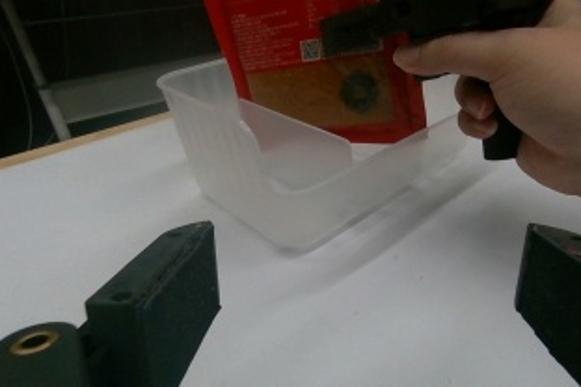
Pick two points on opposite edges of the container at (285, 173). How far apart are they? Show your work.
True span ≈ 20.7 cm
Opposite edges: (185, 149), (442, 167)
Apparent span = √((442 - 185)² + (167 - 149)²) = 258 px
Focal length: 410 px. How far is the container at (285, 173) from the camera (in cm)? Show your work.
Distance from the camera = focal length × true span / apparent span = 410 × 20.7 / 258 = 32.9 cm
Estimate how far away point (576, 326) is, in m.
0.081
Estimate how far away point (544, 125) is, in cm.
19.5
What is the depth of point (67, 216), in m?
0.308
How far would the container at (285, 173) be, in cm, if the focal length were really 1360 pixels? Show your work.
Distance from the camera = focal length × true span / apparent span = 1360 × 20.7 / 258 = 109.1 cm
